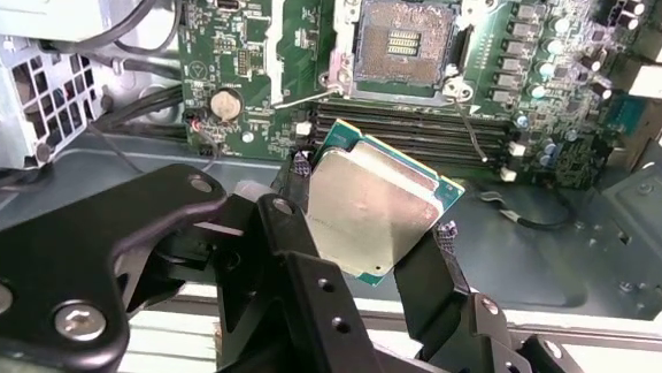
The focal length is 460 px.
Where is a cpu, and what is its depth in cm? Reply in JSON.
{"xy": [372, 207], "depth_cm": 15.1}
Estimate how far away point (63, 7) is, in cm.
20.4
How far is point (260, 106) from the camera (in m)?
0.313
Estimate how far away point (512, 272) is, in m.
0.263
